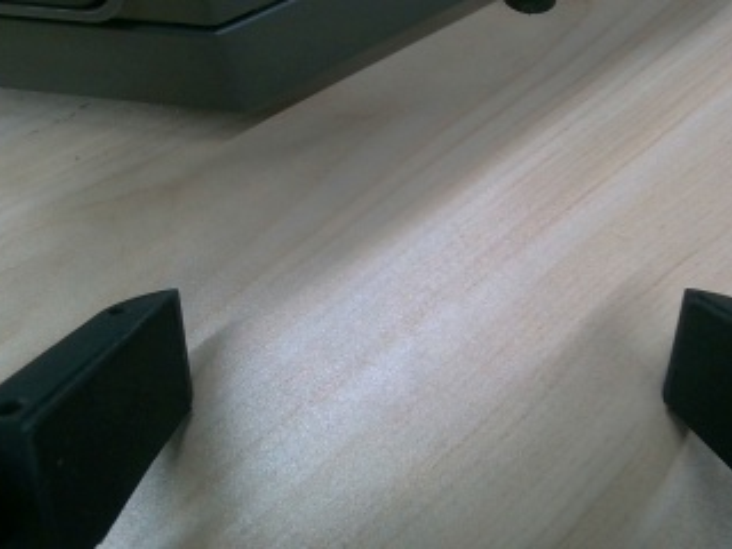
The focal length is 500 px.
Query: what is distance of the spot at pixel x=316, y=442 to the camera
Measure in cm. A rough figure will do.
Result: 12 centimetres
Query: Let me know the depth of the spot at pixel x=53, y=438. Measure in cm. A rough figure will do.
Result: 6 centimetres
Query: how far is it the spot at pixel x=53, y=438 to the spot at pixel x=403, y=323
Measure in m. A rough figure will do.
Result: 0.09 metres
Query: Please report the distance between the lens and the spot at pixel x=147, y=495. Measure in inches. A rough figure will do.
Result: 4 inches
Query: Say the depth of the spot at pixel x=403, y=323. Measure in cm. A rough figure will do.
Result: 13 centimetres
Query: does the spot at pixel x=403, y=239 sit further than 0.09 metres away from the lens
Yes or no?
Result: yes
